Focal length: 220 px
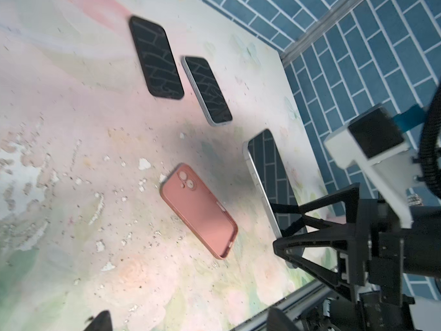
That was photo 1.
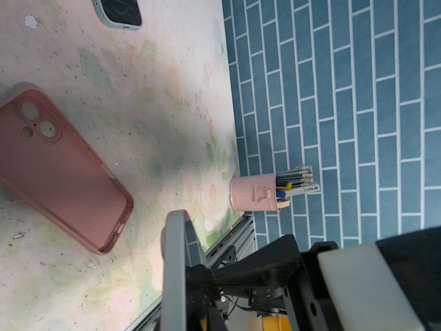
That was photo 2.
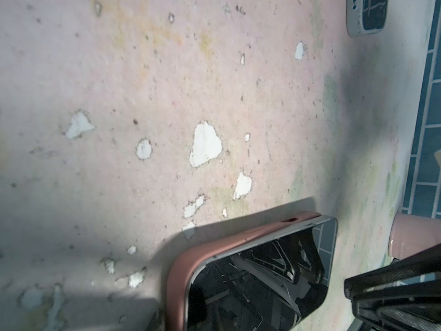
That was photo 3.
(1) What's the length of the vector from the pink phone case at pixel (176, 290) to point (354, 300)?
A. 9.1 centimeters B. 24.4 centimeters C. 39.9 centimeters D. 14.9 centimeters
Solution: D
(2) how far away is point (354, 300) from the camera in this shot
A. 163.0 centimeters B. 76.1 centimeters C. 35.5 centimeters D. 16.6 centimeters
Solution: D
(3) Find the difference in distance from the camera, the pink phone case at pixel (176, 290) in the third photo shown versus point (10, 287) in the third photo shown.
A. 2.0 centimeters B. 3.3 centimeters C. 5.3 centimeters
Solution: B
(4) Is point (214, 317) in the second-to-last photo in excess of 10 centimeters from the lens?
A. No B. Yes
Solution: A
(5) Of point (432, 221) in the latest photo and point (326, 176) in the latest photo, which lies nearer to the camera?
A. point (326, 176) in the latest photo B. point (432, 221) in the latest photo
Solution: A
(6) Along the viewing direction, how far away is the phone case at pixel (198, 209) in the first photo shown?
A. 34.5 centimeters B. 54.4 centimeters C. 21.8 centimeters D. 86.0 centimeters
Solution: A
